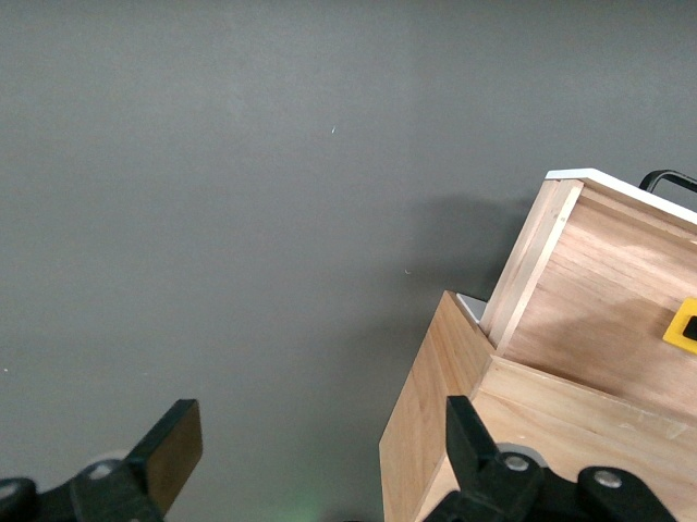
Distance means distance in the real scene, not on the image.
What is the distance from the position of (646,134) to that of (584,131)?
0.077 meters

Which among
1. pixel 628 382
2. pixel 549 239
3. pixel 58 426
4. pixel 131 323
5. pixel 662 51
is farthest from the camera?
pixel 58 426

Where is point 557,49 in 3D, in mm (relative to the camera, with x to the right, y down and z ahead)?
(242, -255, 493)

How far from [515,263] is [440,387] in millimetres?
155

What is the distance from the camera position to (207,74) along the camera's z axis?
1.661 feet

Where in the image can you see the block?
[683,325]

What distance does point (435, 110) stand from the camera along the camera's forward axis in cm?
51.2

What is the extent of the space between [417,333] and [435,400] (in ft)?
0.444

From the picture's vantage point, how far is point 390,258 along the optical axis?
0.559 meters

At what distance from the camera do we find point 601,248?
1.371 ft

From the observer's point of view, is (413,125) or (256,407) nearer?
(413,125)

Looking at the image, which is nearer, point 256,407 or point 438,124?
point 438,124

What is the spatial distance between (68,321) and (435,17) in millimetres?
626

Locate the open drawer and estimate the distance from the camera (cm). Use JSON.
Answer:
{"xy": [609, 295], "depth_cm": 43.0}

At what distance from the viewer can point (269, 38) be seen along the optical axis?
0.496 metres

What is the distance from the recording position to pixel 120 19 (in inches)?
19.42

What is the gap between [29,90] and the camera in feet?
1.688

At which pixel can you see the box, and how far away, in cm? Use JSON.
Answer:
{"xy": [430, 434], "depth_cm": 43.8}

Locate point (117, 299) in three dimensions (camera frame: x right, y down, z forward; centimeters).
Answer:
(-32.5, 4.7, 58.1)

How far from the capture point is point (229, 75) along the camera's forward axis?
1.661 ft
